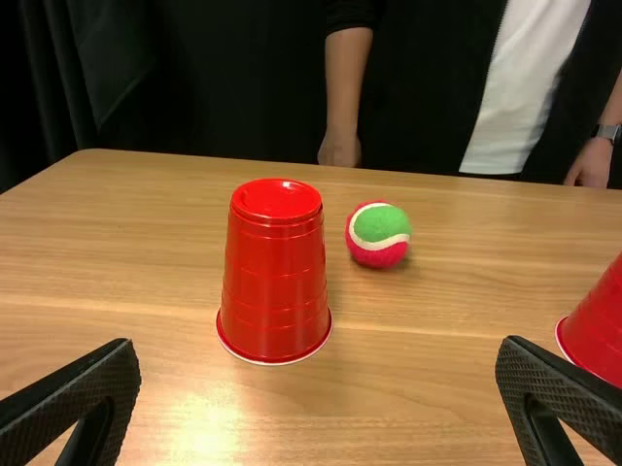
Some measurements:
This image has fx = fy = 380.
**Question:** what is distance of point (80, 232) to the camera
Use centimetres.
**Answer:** 40.5cm

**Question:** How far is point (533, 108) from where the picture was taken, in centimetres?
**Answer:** 60.3cm

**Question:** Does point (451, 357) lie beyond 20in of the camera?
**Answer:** No

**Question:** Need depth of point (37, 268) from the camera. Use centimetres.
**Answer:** 35.0cm

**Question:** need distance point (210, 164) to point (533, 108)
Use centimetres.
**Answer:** 52.0cm

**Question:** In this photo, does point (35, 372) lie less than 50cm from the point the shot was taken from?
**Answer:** Yes

